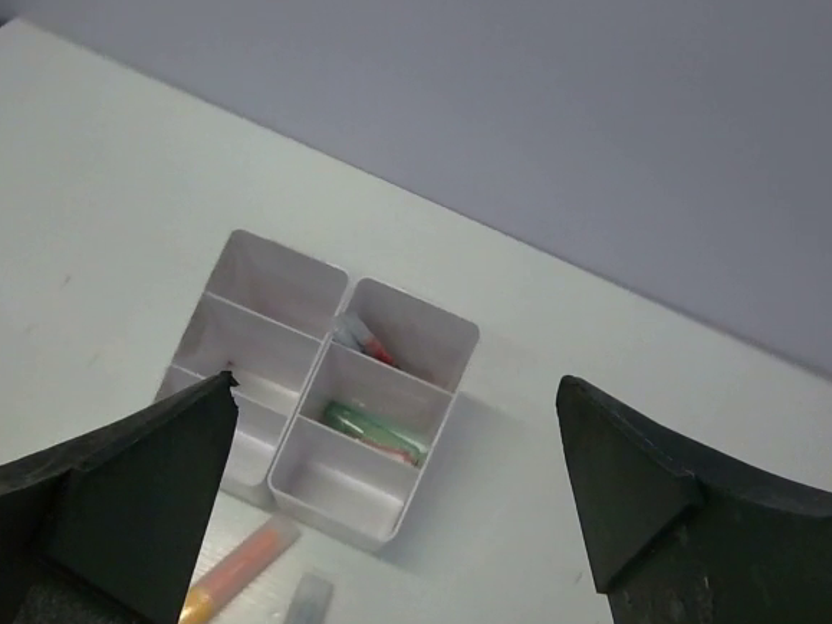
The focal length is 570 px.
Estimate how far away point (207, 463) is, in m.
0.131
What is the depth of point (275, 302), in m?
0.459
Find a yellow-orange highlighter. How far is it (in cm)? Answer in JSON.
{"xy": [223, 581], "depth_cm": 39.0}
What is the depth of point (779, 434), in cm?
53.5
